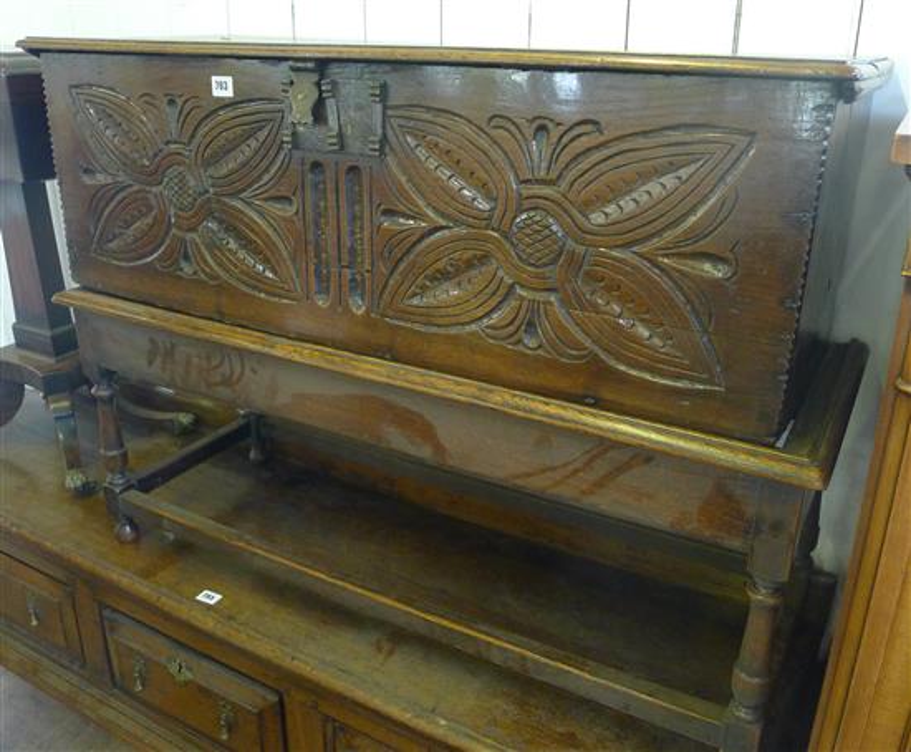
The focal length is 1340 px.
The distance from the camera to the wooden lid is one hundred fourteen centimetres.
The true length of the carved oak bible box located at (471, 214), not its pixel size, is seventy-one centimetres.
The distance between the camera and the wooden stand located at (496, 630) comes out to one hundred thirty-seven centimetres.
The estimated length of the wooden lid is seventy-one centimetres.
